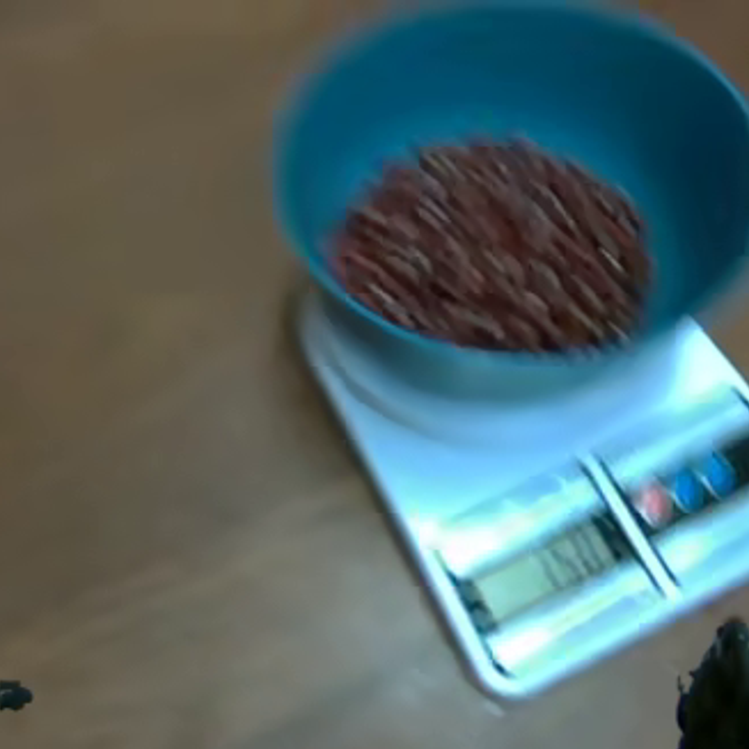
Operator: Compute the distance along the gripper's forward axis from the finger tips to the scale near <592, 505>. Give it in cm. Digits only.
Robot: 16.7
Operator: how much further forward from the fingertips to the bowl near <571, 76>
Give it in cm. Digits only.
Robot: 25.8
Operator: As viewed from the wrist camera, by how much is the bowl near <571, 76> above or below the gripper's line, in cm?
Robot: up 6.3
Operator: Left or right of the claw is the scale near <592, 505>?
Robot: right
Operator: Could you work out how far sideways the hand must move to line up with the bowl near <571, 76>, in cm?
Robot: right 9.0
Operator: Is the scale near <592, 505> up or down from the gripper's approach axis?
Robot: down
